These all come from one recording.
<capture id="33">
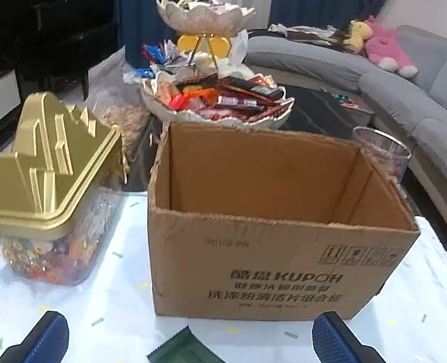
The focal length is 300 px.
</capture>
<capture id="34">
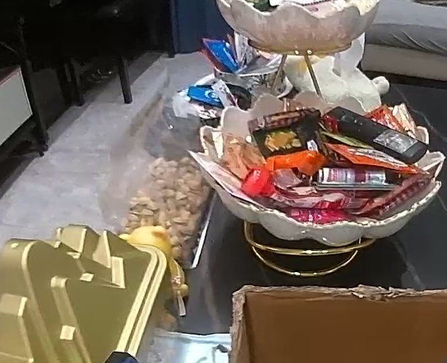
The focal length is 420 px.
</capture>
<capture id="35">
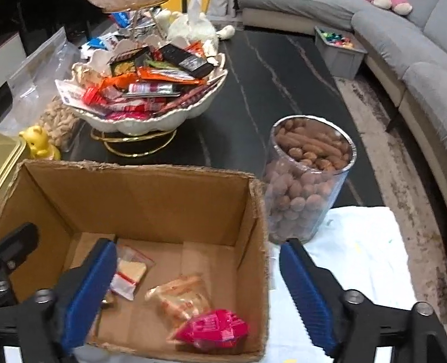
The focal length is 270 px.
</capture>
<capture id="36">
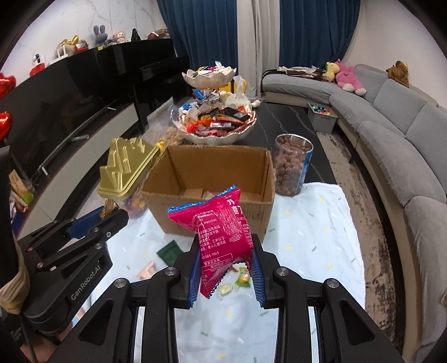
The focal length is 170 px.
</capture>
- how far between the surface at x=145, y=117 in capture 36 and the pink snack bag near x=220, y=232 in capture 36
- 2129 mm.
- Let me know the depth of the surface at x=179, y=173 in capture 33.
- 351 mm.
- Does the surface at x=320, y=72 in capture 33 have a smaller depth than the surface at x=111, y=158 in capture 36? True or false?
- False.
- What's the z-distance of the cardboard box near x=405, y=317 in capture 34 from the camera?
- 246 mm.
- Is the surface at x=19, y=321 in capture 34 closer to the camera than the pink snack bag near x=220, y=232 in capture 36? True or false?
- False.
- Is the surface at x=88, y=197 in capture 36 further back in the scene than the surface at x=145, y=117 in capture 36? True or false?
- False.
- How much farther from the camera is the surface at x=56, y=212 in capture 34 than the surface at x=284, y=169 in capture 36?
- 900 mm.
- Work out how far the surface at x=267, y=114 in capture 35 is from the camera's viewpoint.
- 529 mm.
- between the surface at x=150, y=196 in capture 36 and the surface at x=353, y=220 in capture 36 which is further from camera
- The surface at x=353, y=220 in capture 36.
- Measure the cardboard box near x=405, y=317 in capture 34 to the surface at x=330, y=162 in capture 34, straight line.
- 210 mm.
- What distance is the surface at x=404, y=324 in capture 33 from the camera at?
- 305 mm.
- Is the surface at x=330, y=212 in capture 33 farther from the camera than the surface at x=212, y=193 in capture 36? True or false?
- False.
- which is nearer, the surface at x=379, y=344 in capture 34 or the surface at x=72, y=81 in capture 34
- The surface at x=379, y=344 in capture 34.
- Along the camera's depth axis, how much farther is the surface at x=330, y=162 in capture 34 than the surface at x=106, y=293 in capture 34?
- 137 mm.
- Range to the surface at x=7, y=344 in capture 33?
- 222 mm.
